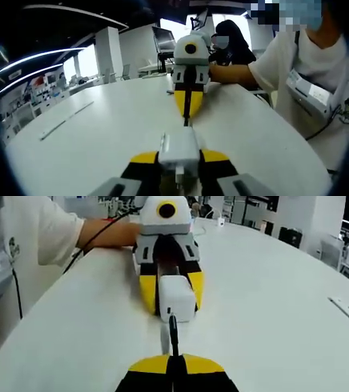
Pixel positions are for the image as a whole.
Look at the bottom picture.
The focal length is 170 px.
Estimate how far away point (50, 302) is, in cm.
17.5
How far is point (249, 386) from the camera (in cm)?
11.4
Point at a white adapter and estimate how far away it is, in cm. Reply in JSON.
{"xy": [175, 299], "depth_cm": 17.2}
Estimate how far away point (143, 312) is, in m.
0.194
